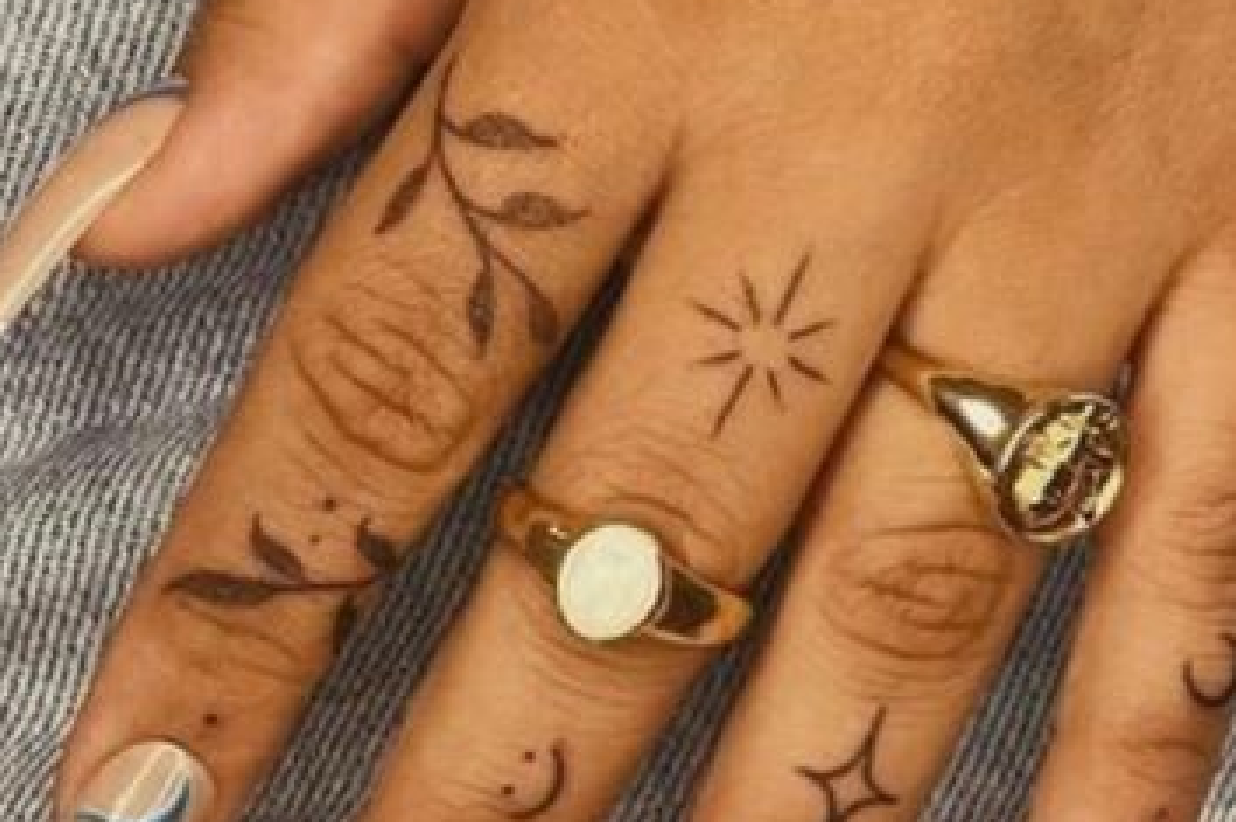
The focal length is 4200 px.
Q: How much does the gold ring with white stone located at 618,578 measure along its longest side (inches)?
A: About 0.8 inches, I think.
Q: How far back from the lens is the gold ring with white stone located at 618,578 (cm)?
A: Its depth is about 31.3 centimetres.
